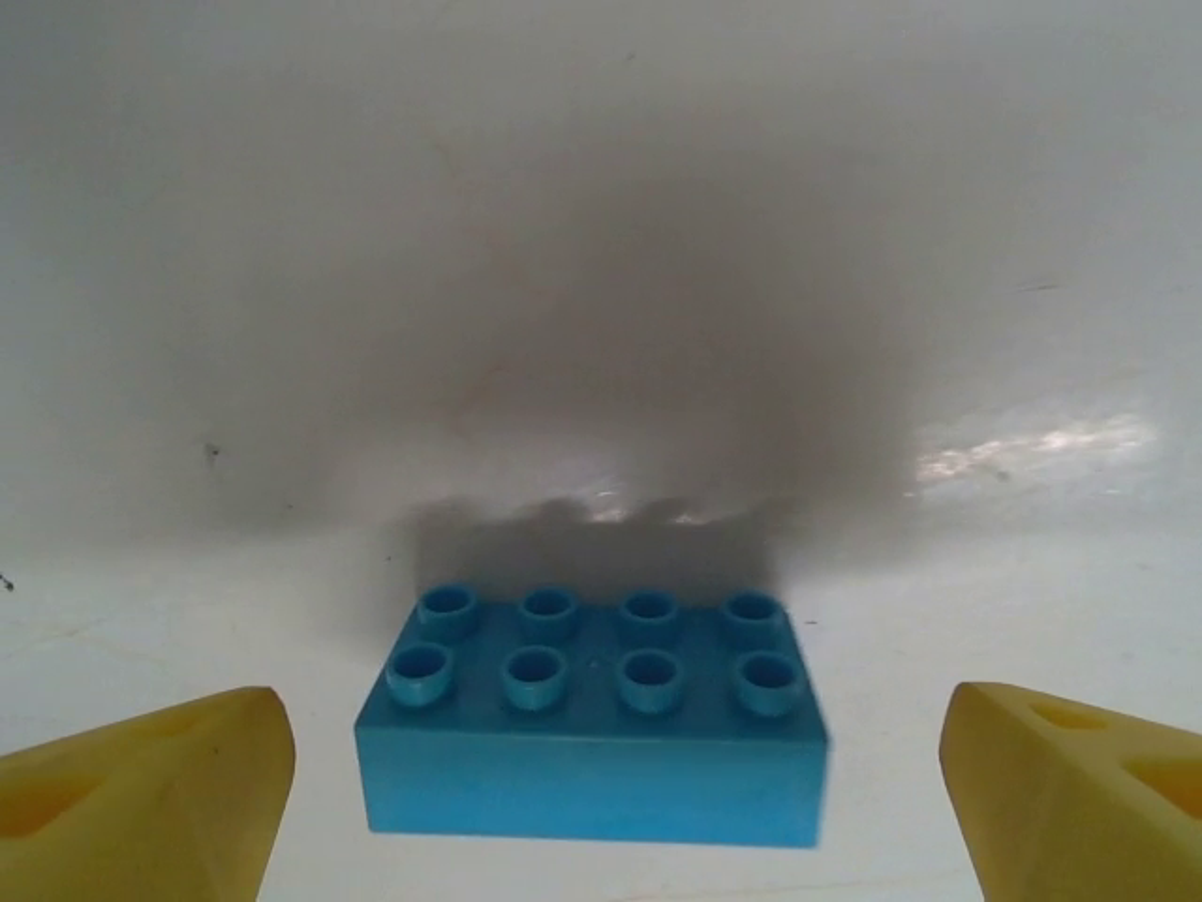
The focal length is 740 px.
width of the light blue lego: 35 millimeters
measured depth of the light blue lego: 98 millimeters
the light blue lego estimated length: 62 millimeters
